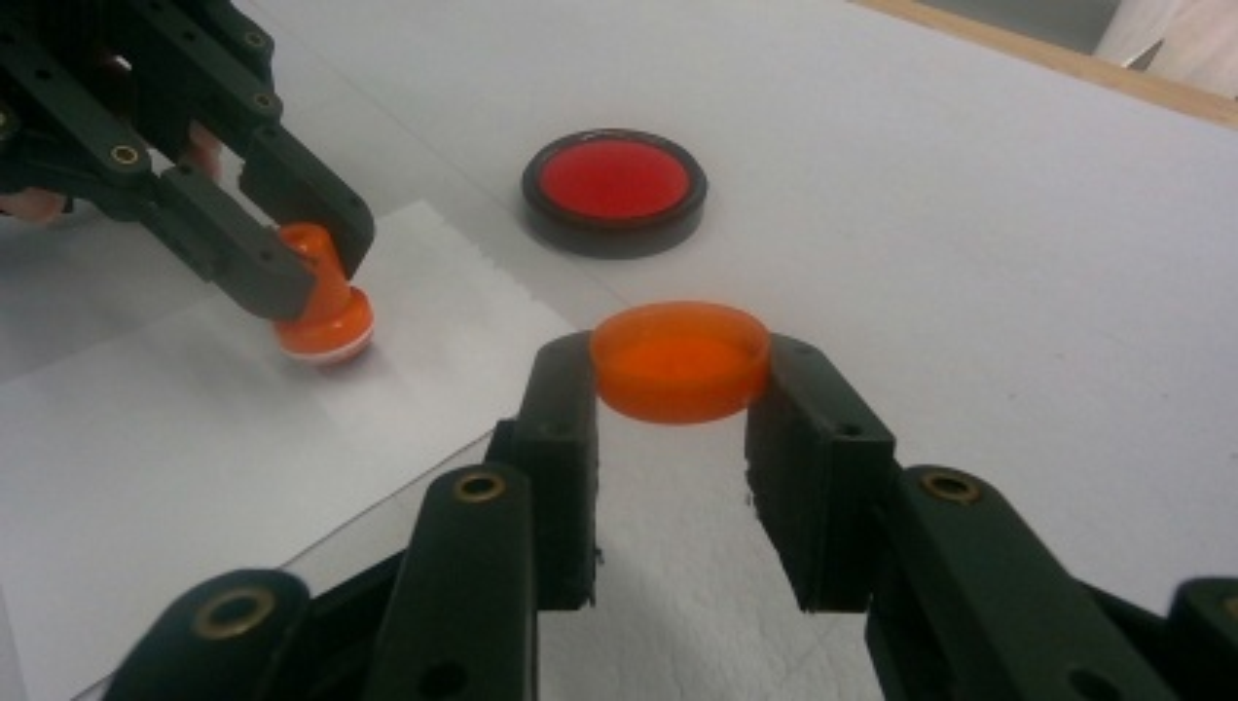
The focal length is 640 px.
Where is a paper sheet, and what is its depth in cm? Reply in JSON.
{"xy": [200, 454], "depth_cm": 16.5}
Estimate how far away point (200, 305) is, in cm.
20.4
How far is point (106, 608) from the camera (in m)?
0.138
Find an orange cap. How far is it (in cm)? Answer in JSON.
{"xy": [328, 334], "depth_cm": 16.8}
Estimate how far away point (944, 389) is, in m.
0.184
